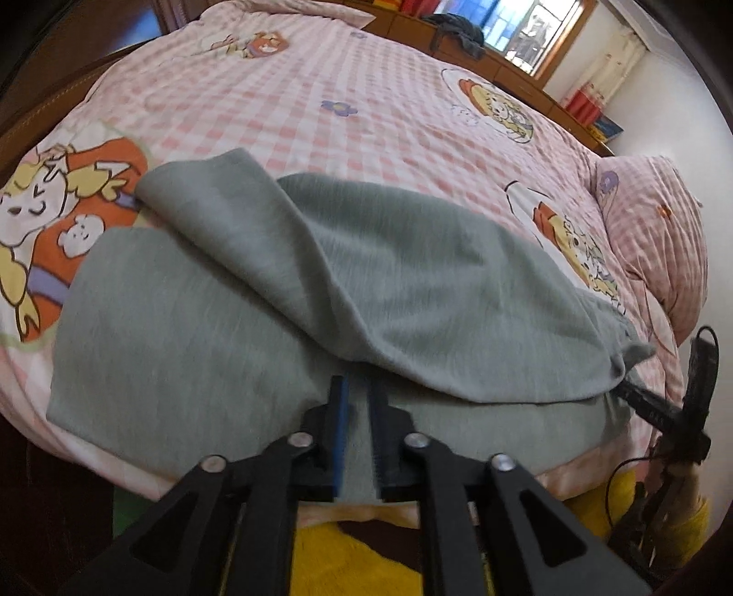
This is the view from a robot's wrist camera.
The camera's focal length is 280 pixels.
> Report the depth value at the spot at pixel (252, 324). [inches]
5.7 in.
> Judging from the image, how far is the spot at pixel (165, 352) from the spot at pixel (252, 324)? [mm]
51 mm.
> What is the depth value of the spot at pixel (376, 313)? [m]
0.161 m.
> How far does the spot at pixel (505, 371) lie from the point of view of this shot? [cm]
17.6 cm.
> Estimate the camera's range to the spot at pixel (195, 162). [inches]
6.7 in.
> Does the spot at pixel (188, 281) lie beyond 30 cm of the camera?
No.
